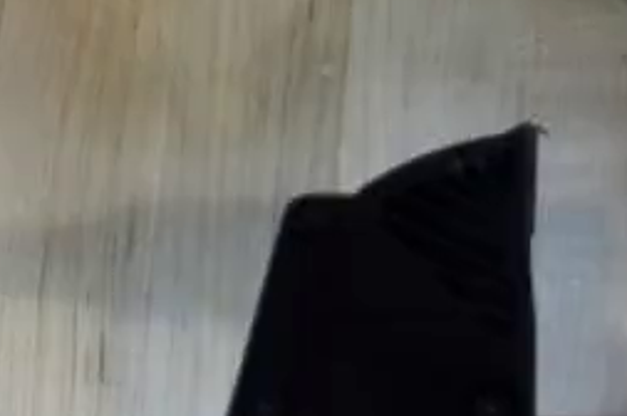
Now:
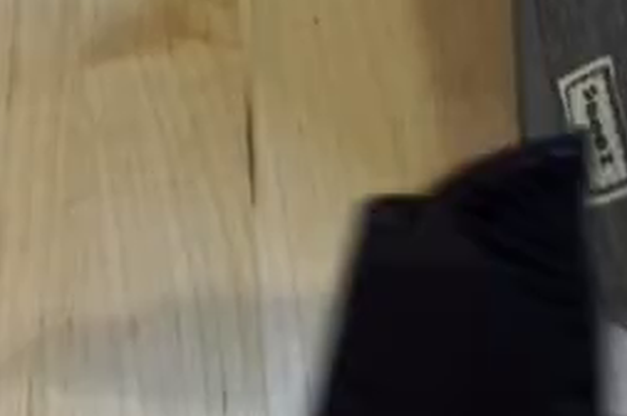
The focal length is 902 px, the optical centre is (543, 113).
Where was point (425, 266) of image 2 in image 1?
on the gripper
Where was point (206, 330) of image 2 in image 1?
out of view
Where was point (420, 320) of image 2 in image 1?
on the gripper
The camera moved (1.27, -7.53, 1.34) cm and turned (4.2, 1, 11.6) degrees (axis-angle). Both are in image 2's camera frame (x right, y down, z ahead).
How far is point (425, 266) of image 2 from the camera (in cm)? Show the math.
Match in image 1: it moves with the camera, so can't triangulate
Depth by eye: about 13.4 cm
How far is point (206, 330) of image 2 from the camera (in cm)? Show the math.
Match in image 1: out of view, so can't triangulate
Depth by eye: about 24.8 cm
